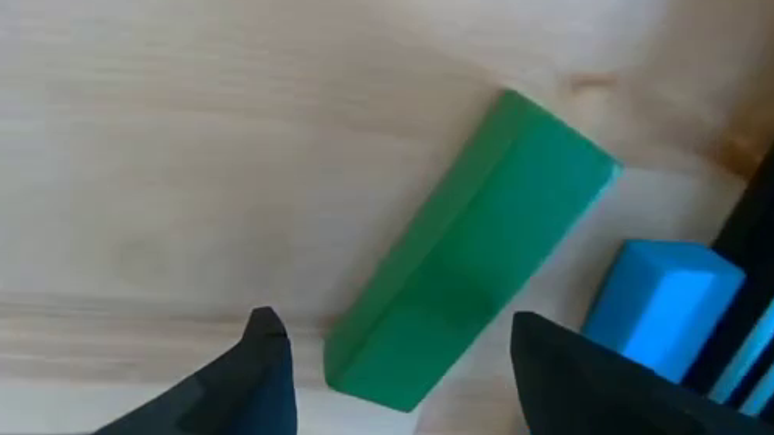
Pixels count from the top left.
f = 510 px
Going straight to the green block at pixel <526, 180> from the blue block at pixel <670, 286>, does the wrist move toward the image's right or left side?
Answer:
left
Which half of the picture (right or left) would you mask so that the green block at pixel <526, 180> stays visible?
Answer:
left
To push the blue block at pixel <670, 286> off the farther of the photo's left and right edges, which side of it do I poke, right or left?
Answer:
right
